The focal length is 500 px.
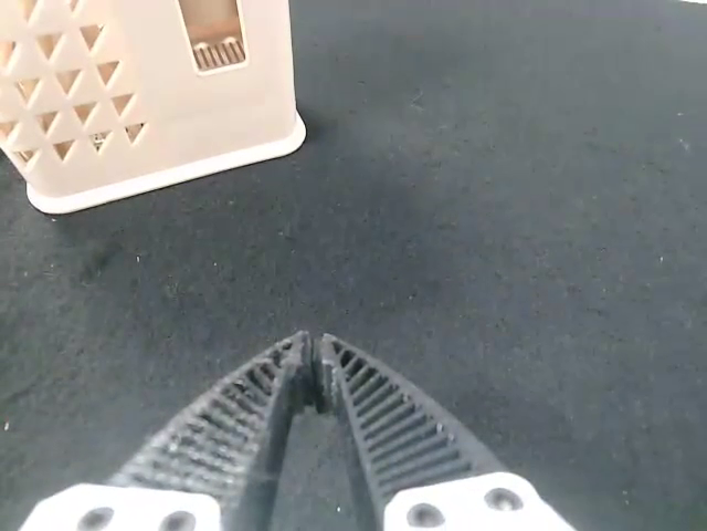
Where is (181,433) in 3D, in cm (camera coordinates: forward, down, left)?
(9.6, 3.3, 3.1)

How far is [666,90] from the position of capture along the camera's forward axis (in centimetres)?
33.4

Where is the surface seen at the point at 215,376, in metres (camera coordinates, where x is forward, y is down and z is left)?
(0.214, 0.050, 0.056)

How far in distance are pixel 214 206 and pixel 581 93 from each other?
246 mm

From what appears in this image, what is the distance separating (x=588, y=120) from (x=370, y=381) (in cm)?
27.5

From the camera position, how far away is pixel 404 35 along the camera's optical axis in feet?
1.20

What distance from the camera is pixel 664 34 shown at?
1.222 ft

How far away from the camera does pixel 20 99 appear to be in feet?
0.77

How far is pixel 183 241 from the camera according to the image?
255mm

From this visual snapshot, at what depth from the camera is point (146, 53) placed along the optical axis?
242 millimetres

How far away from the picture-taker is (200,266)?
247 millimetres

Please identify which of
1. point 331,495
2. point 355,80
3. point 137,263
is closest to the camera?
point 331,495

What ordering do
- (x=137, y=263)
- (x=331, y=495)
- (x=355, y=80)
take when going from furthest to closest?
(x=355, y=80)
(x=137, y=263)
(x=331, y=495)

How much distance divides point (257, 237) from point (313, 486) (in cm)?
12.4

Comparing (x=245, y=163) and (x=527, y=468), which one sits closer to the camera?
(x=527, y=468)

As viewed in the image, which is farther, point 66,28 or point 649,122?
point 649,122

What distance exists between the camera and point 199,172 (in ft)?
0.94

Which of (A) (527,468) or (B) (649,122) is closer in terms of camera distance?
(A) (527,468)

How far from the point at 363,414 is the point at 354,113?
0.25 meters

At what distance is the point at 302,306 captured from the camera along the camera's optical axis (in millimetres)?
234

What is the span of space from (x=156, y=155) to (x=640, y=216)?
264mm

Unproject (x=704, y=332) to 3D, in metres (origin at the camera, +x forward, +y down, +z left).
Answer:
(0.226, 0.033, -0.161)

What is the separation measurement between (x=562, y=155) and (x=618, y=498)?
187mm
